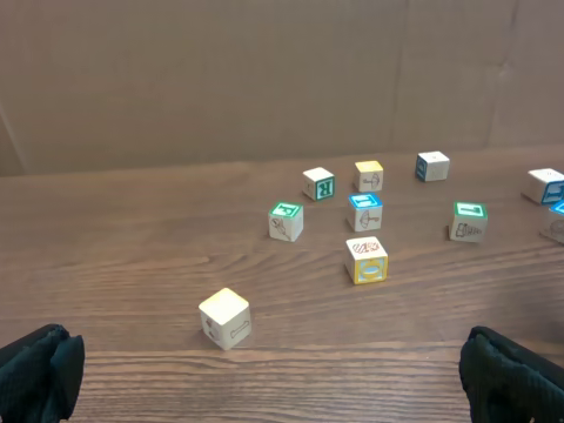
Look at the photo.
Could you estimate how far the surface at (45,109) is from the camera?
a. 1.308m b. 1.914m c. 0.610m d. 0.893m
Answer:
c
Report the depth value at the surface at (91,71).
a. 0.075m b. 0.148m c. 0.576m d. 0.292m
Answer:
c
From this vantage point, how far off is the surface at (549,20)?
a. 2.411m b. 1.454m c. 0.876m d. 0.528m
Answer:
d
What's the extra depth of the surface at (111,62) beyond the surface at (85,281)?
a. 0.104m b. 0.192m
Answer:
b
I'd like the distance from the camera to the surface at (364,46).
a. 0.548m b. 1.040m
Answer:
a
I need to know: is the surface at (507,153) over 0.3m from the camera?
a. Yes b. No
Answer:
a
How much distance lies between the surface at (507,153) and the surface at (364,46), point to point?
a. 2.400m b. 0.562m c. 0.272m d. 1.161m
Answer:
c
